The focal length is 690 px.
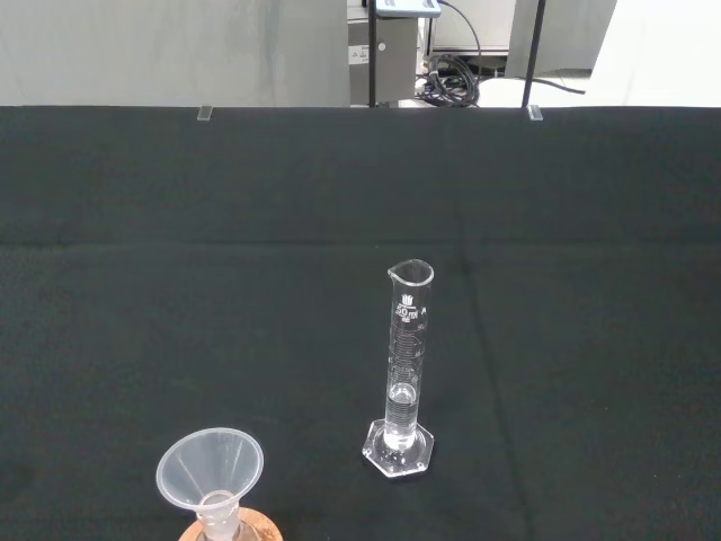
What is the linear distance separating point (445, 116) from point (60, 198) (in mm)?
551

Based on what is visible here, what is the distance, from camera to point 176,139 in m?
0.972

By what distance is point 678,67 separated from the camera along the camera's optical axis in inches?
54.55

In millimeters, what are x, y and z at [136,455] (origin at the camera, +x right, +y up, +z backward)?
(-188, -153, -576)

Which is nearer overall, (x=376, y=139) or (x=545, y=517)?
(x=545, y=517)

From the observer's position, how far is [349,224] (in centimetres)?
82.7

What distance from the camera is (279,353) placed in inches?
26.23

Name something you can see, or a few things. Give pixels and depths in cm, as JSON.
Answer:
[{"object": "cylinder", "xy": [402, 372], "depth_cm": 51.3}, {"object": "funnel", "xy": [211, 469], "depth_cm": 44.0}]

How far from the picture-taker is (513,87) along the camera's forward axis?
2.384 metres

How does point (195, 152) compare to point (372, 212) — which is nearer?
point (372, 212)

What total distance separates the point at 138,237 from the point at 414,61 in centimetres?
171.4

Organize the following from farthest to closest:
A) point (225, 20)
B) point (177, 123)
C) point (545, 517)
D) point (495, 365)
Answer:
point (225, 20) → point (177, 123) → point (495, 365) → point (545, 517)

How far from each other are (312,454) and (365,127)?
0.566 m

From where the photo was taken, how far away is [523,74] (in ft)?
7.622

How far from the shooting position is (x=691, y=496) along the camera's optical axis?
0.560m

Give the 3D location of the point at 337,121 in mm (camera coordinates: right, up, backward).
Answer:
(-39, 224, -1022)

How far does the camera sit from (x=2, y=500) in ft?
1.781

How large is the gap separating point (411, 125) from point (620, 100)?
743 mm
